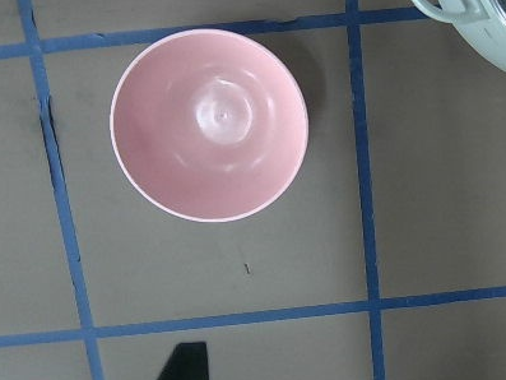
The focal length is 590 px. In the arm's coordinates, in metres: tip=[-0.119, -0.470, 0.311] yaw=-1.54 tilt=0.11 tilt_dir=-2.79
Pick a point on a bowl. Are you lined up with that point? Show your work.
Bowl: pixel (209, 124)
Going straight down, the gripper lands at: (340, 134)
Offset right in the image ≈ -0.100 m
Offset up in the image ≈ 0.012 m
Image right, in the arm's axes = (cos(yaw), sin(yaw)) = (cos(-1.54), sin(-1.54)) = (0.031, -1.000)
Image up, in the arm's axes = (-sin(yaw), cos(yaw)) = (1.000, 0.031)
Move = offset right × image right + offset up × image up = -0.100 × (0.031, -1.000) + 0.012 × (1.000, 0.031) = (0.009, 0.100) m
Goal = tip + move = (-0.119, -0.470) + (0.009, 0.100) = (-0.110, -0.370) m
Length of the move = √(0.009² + 0.100²) = 0.100 m
Lined up (within 0.02 m)? 0.100 ≥ 0.02, so no
